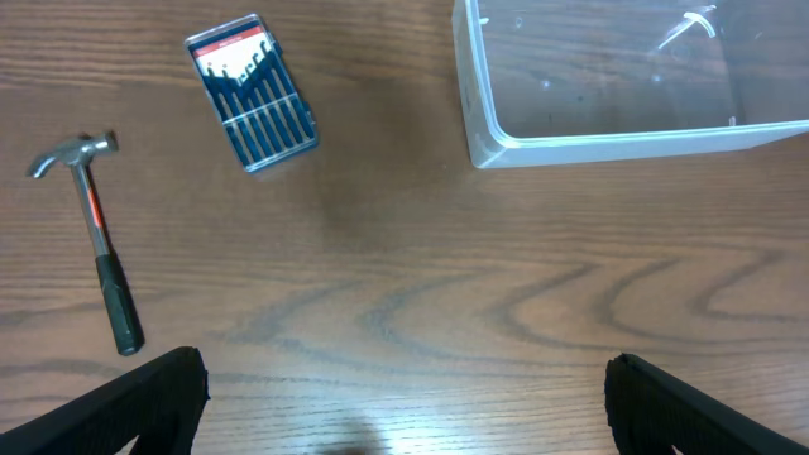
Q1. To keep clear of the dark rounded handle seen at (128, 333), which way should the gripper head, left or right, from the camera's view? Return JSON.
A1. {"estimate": "right"}

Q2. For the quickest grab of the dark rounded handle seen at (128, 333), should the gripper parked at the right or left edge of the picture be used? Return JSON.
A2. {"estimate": "left"}

